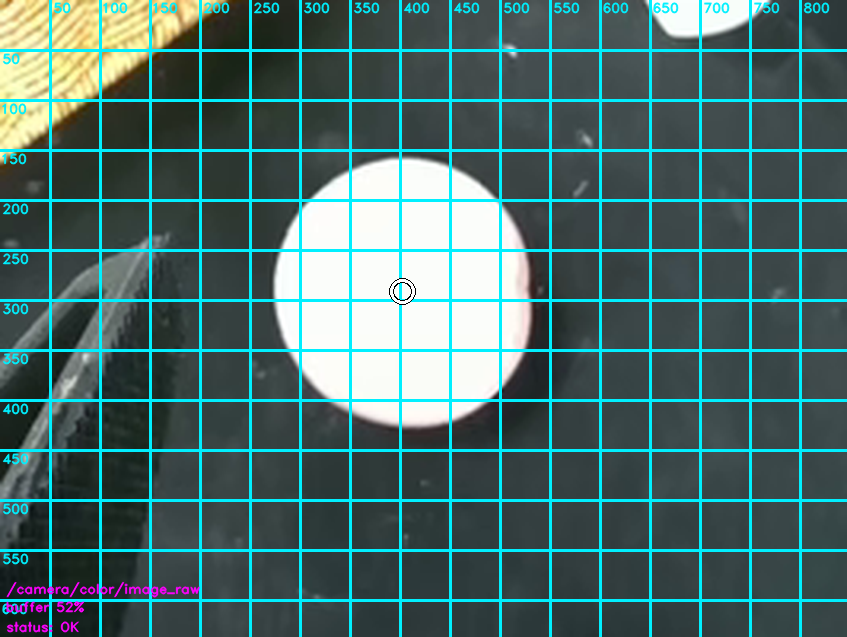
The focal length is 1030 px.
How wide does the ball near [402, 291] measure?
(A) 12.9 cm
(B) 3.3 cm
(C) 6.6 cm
(C) 6.6 cm
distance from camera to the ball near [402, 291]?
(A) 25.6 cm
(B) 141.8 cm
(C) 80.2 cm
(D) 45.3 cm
(A) 25.6 cm
